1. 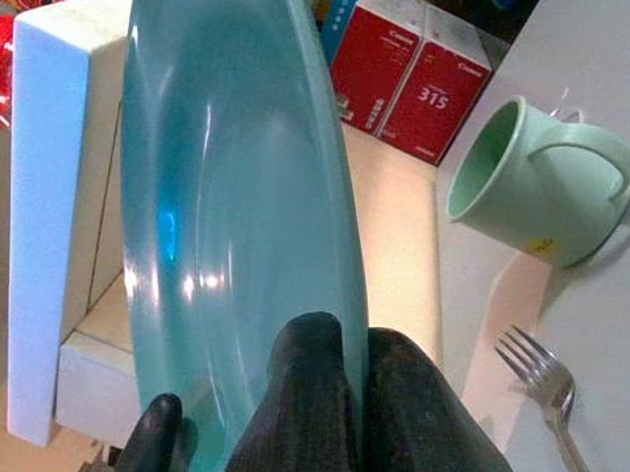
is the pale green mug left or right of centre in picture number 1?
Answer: right
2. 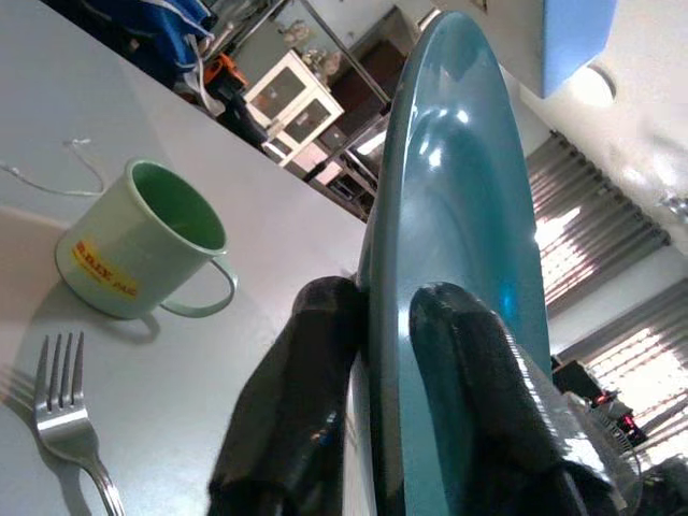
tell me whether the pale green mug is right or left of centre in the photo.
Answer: left
